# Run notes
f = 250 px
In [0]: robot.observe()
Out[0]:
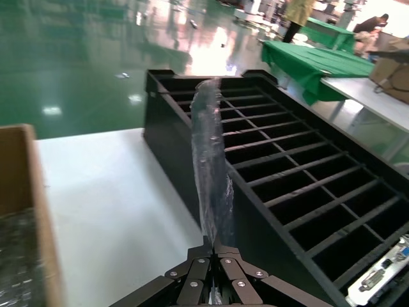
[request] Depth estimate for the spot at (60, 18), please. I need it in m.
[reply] Around 3.51 m.
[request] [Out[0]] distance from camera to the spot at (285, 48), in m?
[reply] Around 1.64 m.
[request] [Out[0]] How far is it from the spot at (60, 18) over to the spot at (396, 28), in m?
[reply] Around 4.92 m.
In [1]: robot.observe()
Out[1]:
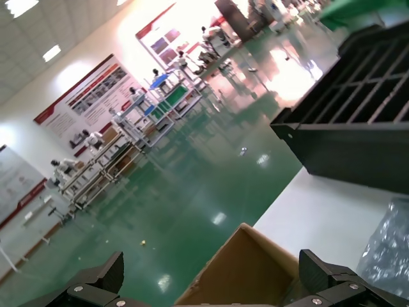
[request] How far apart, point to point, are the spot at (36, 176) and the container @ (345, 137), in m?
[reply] Around 7.04 m.
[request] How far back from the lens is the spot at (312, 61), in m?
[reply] Around 3.40 m.
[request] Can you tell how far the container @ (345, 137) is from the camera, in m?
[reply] Around 0.39 m.
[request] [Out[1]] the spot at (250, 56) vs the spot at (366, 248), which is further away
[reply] The spot at (250, 56).
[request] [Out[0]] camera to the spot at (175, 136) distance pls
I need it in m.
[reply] Around 0.44 m.
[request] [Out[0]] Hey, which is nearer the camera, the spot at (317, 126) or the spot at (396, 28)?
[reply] The spot at (317, 126).
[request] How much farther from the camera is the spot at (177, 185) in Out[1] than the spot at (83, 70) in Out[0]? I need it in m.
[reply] 0.97 m.
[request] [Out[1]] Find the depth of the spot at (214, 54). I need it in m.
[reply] Around 4.50 m.
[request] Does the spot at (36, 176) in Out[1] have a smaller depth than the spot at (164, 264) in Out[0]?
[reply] No.
